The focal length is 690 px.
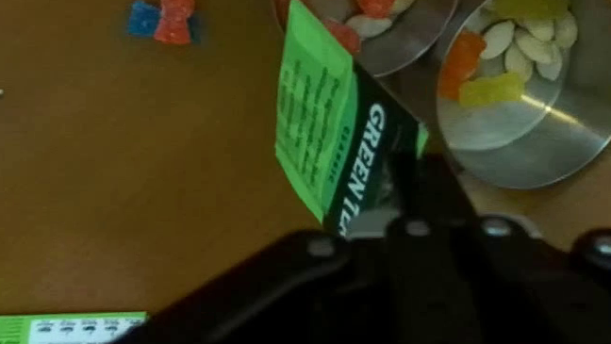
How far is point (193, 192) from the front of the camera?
30.0 centimetres

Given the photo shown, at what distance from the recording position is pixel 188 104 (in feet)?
0.916

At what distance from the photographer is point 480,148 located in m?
0.295

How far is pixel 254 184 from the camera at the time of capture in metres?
0.306

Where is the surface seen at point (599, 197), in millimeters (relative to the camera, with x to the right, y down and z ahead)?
(114, 10, 273)

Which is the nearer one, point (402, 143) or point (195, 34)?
point (402, 143)

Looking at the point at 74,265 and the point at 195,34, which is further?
the point at 74,265

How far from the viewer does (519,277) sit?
110 mm

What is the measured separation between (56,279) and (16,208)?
3.9 centimetres

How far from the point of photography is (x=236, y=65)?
276mm

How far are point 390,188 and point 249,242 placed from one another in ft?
0.561

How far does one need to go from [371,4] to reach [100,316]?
182mm

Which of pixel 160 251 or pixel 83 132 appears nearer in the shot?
pixel 83 132

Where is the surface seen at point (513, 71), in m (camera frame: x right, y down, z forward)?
(0.091, -0.044, 0.300)

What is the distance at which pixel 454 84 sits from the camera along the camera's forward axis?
11.35 inches

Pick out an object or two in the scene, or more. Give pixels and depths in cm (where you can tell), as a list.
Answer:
- green tea packet (316,122)
- red gummy (176,4): 24.6 cm

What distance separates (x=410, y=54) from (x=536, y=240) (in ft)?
0.462

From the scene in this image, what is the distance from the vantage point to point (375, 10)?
0.267 meters
